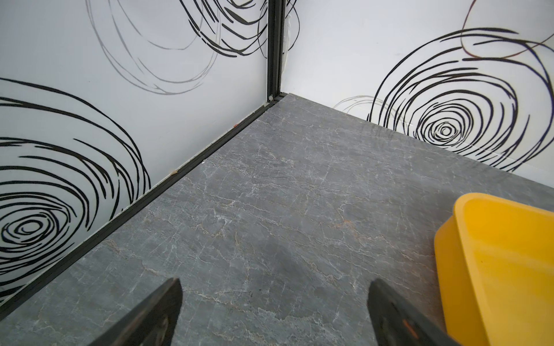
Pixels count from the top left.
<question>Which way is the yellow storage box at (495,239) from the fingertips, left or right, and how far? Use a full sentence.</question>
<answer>The horizontal offset in the image from the tool tip to the yellow storage box at (495,239) is 0.294 m to the right.</answer>
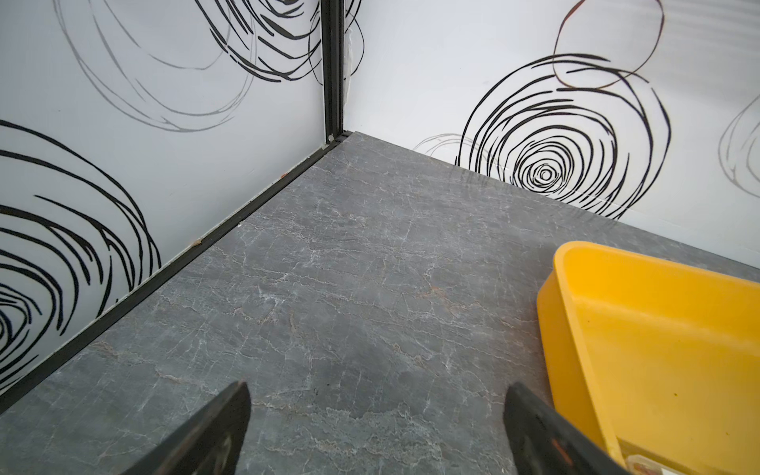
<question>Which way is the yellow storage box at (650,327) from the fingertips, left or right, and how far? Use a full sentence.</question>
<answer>The horizontal offset in the image from the tool tip to the yellow storage box at (650,327) is 0.310 m to the right.</answer>
